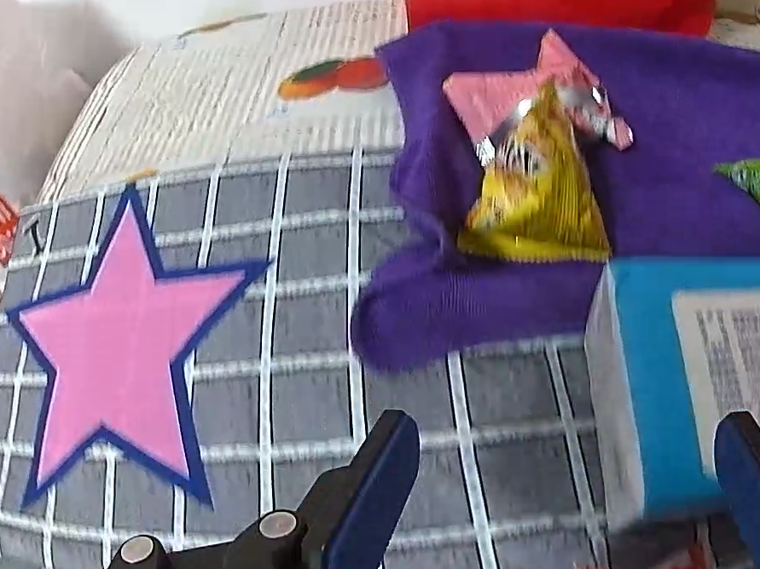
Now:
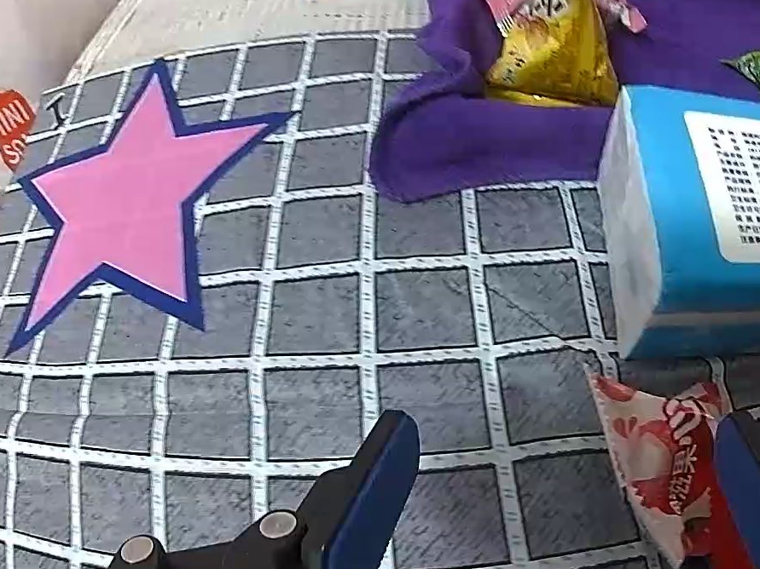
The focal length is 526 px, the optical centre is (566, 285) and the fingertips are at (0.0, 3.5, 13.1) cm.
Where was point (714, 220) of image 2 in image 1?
[698, 430]
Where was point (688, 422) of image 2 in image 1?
out of view
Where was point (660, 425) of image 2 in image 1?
out of view
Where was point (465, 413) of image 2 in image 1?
out of view
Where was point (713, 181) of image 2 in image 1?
[699, 382]
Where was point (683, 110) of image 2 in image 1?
[670, 290]
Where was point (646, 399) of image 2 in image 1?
out of view
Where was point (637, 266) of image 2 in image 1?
[623, 463]
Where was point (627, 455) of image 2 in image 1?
out of view
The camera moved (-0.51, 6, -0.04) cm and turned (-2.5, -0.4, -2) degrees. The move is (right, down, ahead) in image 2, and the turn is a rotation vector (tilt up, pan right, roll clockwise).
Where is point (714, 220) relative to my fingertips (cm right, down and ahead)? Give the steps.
Match in image 1: (698, 430)
Lens distortion: small
Without the rotation = (698, 430) rotated by (2.5, 0.4, 2) degrees = (696, 410)
Disparity in y = 410 - 220 = 190 px
Pixels from centre = 410 - 285 = 125 px
Depth = (focal length * move down - pixels from centre * move ahead) / disparity = (526 * 6 - 125 * (-0.04)) / 190 = (3156 - (-5)) / 190 = 3161 / 190 = 16.6 cm
Right of the camera = (x - centre x) * depth / focal length = (714 - 566) * 16.6 / 526 = 4.7 cm
Down from the camera = (y - centre y) * depth / focal length = (220 - 285) * 16.6 / 526 = -2.1 cm
From the fingertips = (right, down, depth) - fingertips = (4.7, -2.1, 16.6) - (0.0, 3.5, 13.1) = (4.7, -5.6, 3.5) cm
If I closed now, would that point be between the fingertips? no
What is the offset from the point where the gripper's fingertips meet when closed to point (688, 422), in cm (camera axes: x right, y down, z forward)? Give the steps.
Match in image 1: out of view, so can't triangulate
Depth ≈ 15.6 cm
Right of the camera ≈ 3.8 cm
Down from the camera ≈ 4.2 cm
From the fingertips = (right, down, depth) - fingertips = (3.8, 4.2, 15.6) - (0.0, 3.5, 13.1) = (3.8, 0.7, 2.5) cm
If I closed now, would that point be between the fingertips? no
